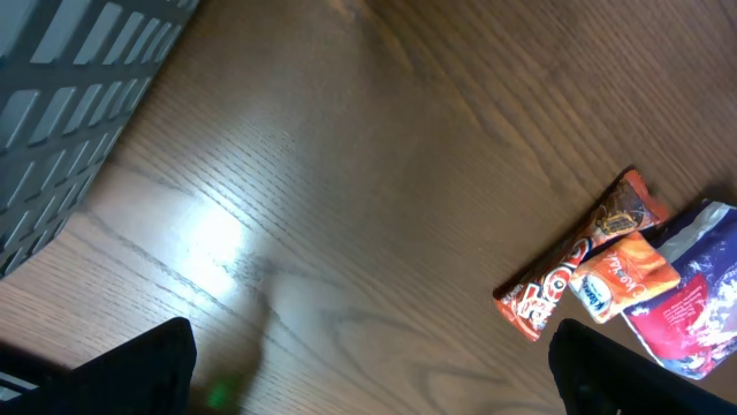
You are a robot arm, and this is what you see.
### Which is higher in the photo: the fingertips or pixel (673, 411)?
In the photo, the fingertips appear higher than pixel (673, 411).

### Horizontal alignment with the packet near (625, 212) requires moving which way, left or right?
Right, judging by the image.

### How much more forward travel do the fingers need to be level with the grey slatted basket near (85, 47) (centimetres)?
Still 7.7 cm.

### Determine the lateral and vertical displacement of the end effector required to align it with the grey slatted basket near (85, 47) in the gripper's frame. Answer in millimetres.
Go 104 mm to the left and 65 mm up.

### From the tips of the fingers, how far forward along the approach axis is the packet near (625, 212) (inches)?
8.6 in forward.

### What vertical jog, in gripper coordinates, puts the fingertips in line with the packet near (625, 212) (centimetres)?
The up/down move of the end effector in its own frame that lines it up with the packet near (625, 212) is 7.4 cm down.

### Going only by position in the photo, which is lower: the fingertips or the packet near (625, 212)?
The fingertips are lower in the photo.

